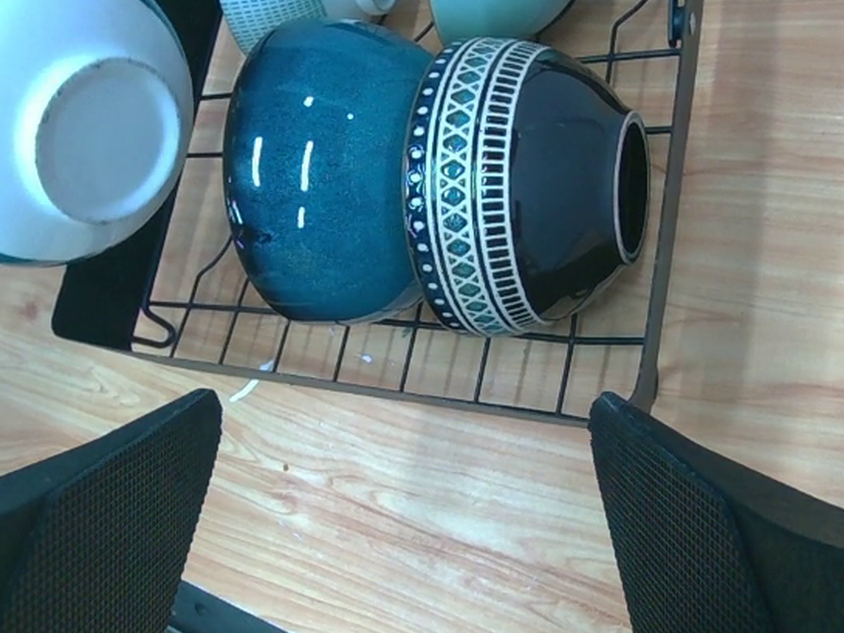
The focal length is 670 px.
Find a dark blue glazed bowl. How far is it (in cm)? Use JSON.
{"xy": [332, 73], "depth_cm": 21.9}
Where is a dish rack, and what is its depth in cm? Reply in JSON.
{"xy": [158, 302], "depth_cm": 38.2}
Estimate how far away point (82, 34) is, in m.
0.190
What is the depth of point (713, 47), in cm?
30.0
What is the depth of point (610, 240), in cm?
21.8
